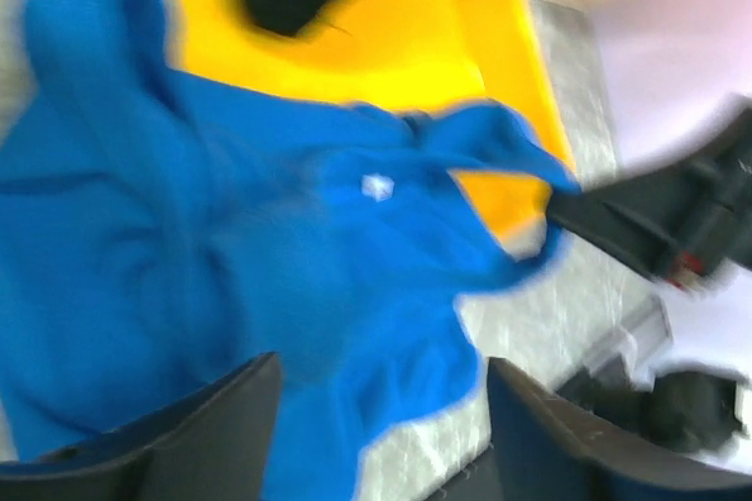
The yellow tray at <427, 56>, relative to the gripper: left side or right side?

right

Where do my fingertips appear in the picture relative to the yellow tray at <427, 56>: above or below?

below

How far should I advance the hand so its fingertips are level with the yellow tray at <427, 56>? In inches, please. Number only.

14.0

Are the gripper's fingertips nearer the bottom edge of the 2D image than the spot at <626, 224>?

yes

